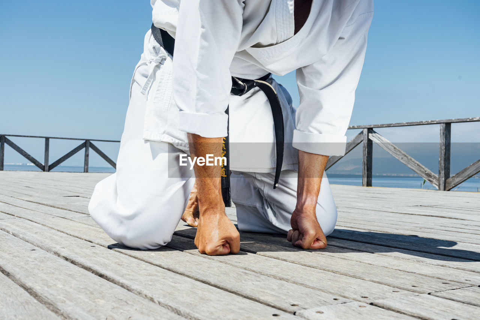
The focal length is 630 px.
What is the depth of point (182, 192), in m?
1.378
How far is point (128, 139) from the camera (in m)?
1.409
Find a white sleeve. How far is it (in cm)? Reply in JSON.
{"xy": [330, 92], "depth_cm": 146.4}
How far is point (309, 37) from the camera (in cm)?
138.1
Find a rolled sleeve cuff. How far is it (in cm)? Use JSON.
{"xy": [320, 143], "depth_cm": 145.3}
